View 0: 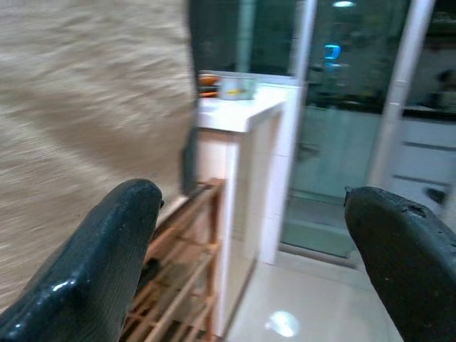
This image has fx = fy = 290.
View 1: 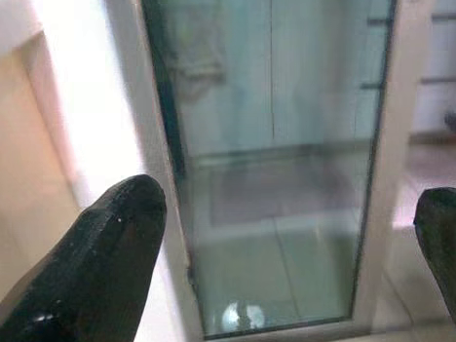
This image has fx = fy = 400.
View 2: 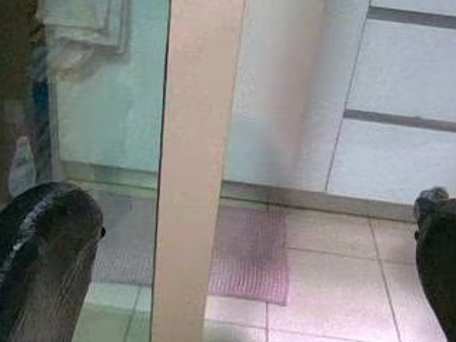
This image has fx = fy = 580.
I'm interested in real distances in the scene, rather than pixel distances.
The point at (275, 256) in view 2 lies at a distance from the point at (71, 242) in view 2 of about 1161 mm.
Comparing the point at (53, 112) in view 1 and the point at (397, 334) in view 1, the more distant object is the point at (397, 334) in view 1.
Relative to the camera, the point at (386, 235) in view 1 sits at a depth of 772 mm.
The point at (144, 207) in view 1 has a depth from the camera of 88 mm.
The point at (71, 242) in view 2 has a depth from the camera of 86 mm.
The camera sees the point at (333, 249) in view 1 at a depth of 822 mm.
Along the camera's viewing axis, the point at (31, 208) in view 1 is 333 mm out.
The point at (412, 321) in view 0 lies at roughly 72 mm from the camera.
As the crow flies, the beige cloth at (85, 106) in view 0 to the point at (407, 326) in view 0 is 285 mm.
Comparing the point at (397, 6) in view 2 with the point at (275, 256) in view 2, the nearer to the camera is the point at (397, 6) in view 2.
